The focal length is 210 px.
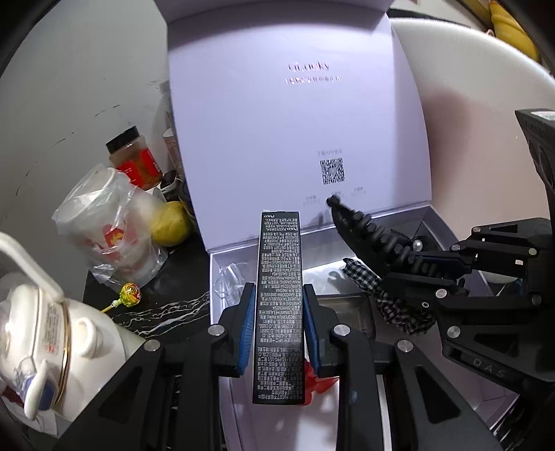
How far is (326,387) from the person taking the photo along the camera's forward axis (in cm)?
13.3

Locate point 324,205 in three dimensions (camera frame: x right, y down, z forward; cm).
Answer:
(3.9, -2.3, 16.7)

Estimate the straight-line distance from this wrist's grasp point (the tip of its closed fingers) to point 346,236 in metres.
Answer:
0.063

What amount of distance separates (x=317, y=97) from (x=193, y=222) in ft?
0.583

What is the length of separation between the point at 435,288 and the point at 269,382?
105 mm

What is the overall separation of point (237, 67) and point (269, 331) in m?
0.182

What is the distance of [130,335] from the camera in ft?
0.418

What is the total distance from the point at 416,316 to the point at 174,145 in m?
0.342

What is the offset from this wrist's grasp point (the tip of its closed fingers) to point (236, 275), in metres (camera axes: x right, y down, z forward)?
(-0.032, -0.001, 0.039)

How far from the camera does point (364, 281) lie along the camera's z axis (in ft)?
0.513

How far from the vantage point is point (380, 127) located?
0.149 meters

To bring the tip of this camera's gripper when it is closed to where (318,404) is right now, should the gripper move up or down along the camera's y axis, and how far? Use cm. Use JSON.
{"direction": "down", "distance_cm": 10.0}

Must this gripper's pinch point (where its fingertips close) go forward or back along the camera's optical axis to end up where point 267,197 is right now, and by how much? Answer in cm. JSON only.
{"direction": "forward", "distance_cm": 3.0}

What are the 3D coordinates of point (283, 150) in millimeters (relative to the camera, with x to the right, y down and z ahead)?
(5, -63, 150)

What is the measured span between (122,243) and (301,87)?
22.5 cm

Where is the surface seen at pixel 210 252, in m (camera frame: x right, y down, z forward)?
(-0.055, 0.014, 0.171)

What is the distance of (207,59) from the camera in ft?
0.394

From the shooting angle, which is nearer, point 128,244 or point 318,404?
point 318,404

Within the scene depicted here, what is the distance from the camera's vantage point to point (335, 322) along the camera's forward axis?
8.8 centimetres

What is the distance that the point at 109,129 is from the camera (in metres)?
0.246

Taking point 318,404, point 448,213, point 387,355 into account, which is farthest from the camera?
point 448,213

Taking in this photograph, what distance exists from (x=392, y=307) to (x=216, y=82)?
8.45 inches

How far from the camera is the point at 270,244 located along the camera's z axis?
0.425 ft

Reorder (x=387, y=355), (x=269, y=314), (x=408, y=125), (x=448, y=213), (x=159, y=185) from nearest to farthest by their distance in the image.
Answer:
(x=387, y=355) < (x=269, y=314) < (x=408, y=125) < (x=448, y=213) < (x=159, y=185)

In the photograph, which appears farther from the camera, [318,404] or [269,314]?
[318,404]

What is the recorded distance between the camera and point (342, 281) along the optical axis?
19.7cm

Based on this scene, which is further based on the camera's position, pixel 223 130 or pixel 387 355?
pixel 223 130
